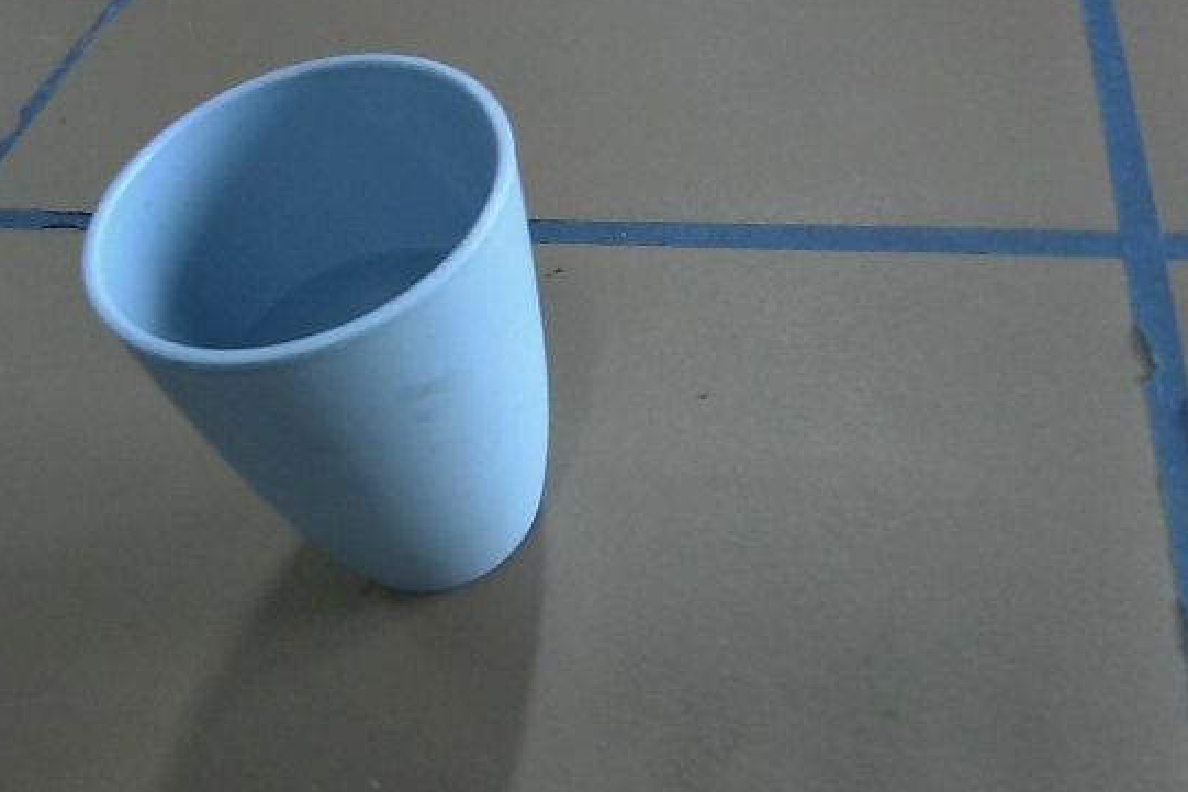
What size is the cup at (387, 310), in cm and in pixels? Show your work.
Actual size ≈ 10.9 cm
Opposite edges: (203, 104), (541, 482)
Size in pixels = sqrt((541 - 203)^2 + (482 - 104)^2) = 507 px
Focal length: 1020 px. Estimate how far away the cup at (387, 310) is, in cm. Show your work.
Depth = focal length * actual size / size in pixels = 1020 * 10.9 / 507 = 21.9 cm
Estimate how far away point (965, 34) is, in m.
0.34
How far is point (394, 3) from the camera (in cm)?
42.1
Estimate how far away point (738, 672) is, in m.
0.22
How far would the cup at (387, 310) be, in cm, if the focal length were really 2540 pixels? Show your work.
Depth = focal length * actual size / size in pixels = 2540 * 10.9 / 507 = 54.6 cm
